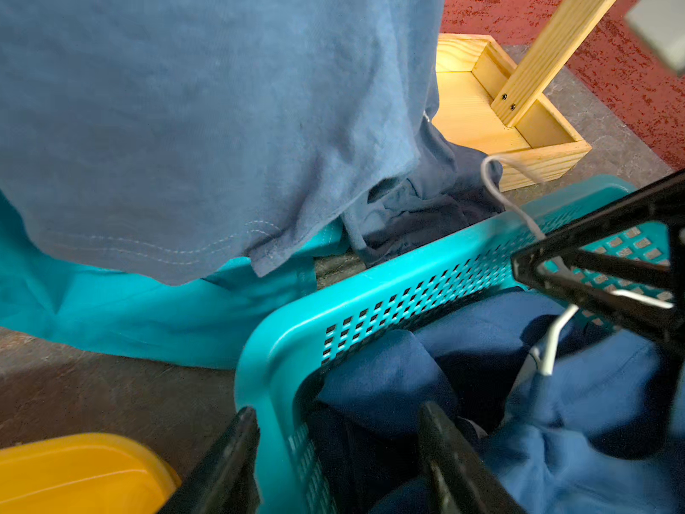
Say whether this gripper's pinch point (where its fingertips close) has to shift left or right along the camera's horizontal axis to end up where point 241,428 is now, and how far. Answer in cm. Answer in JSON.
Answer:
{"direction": "left", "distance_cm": 2.7}

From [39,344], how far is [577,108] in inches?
30.84

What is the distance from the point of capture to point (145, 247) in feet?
0.326

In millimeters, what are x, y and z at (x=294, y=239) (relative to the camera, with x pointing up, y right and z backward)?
(7, -21, -124)

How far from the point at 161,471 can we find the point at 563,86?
0.773 metres

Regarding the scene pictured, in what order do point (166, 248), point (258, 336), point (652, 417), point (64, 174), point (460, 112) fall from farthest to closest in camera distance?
point (460, 112) > point (652, 417) > point (258, 336) > point (166, 248) > point (64, 174)

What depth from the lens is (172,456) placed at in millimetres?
185

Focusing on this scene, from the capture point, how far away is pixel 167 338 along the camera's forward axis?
203mm

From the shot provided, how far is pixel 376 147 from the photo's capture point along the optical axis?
0.324ft

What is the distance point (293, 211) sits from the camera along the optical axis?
116 mm

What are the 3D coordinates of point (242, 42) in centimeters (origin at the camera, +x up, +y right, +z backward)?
(4.4, -2.2, -6.2)

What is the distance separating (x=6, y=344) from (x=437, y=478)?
276mm

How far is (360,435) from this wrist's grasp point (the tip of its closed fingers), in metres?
0.083

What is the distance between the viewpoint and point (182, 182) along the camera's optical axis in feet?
0.271

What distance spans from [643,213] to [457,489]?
4.75 inches

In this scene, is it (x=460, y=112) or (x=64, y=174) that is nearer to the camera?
(x=64, y=174)

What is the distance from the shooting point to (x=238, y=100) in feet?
0.234

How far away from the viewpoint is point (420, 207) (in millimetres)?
279

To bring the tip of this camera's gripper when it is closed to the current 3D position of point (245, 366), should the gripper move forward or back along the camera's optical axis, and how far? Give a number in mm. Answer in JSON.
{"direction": "forward", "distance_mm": 26}

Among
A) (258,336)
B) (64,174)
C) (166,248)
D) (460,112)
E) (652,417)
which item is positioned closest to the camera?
(64,174)

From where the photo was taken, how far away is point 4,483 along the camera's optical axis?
5.40 inches

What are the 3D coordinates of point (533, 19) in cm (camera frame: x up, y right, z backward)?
(42.6, 36.5, -55.5)

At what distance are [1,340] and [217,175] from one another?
0.761ft

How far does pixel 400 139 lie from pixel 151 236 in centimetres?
9.0

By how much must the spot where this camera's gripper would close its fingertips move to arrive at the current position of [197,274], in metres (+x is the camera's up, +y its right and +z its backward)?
(0.043, -0.060, -0.026)

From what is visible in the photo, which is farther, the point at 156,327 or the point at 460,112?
the point at 460,112
